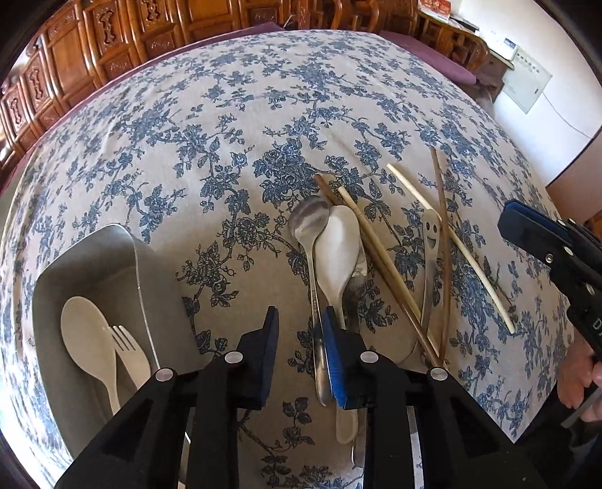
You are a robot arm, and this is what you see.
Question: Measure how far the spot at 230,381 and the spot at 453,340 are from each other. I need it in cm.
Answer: 15.5 cm

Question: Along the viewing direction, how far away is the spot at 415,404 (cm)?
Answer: 6.2 cm

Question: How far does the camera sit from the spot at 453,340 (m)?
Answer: 0.136 m

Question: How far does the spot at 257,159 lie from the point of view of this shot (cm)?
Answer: 18.3 cm

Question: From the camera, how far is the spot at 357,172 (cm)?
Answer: 18.2 cm

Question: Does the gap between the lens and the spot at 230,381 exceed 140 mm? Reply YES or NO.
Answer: NO

